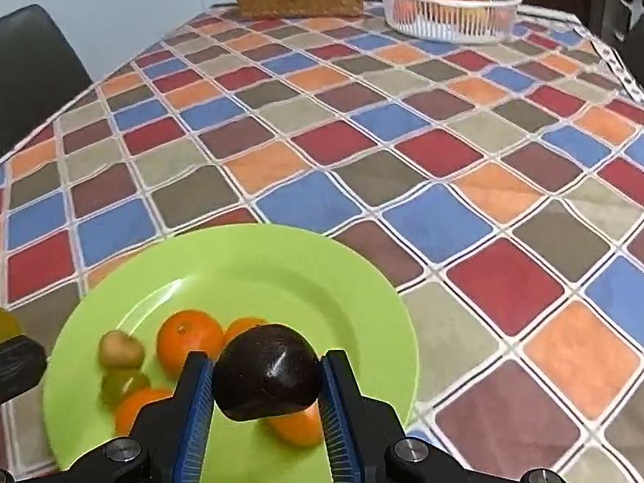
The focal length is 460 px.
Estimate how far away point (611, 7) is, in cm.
138.2
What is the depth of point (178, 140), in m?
0.49
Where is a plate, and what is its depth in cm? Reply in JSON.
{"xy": [333, 279], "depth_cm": 28.4}
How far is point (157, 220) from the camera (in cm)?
38.2
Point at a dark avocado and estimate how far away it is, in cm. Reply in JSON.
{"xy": [268, 373], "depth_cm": 11.0}
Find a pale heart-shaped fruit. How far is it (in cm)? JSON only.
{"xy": [119, 350], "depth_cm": 24.8}
